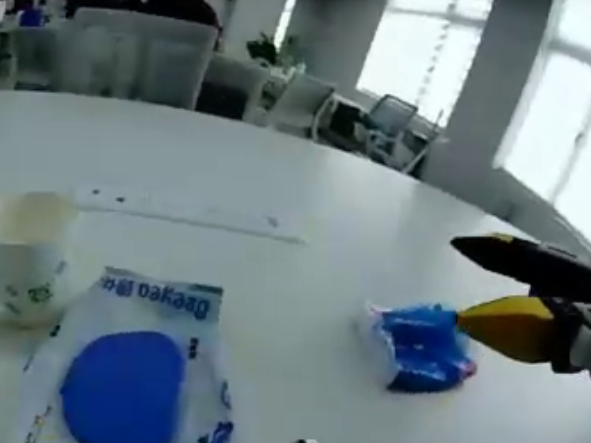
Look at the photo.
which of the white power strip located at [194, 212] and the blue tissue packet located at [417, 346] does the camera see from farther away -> the white power strip
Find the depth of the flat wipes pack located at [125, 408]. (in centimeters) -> 19.3 centimeters
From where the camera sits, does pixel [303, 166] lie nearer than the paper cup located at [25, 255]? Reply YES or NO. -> NO
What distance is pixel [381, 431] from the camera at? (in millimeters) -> 243 millimeters
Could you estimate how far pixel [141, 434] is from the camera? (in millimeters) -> 183 millimeters
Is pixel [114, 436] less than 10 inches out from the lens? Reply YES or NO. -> YES
